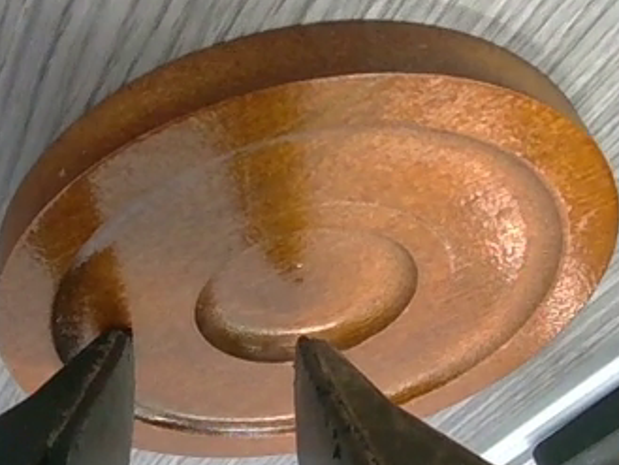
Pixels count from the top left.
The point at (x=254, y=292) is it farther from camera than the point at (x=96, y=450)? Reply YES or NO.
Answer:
YES
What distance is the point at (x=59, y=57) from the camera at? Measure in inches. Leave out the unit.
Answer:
4.2
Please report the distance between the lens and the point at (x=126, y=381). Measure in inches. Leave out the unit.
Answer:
5.0
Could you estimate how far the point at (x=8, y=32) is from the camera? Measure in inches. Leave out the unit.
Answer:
4.0
